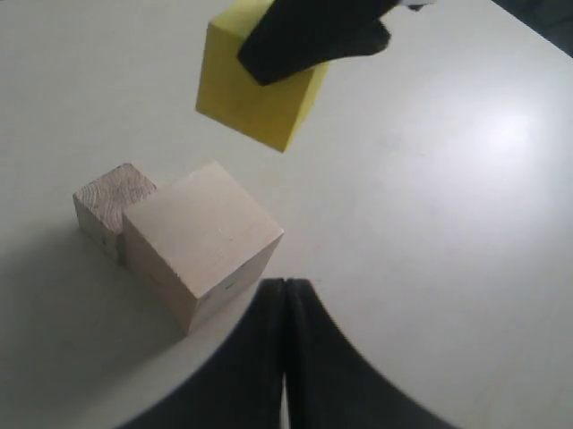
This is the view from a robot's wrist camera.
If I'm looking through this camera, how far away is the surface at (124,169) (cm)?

~34.1 centimetres

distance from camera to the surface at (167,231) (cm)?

~29.2 centimetres

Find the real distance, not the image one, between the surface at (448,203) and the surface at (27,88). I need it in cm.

~43.8 centimetres

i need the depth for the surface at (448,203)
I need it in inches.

~18.8 inches

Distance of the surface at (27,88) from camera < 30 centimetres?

nope

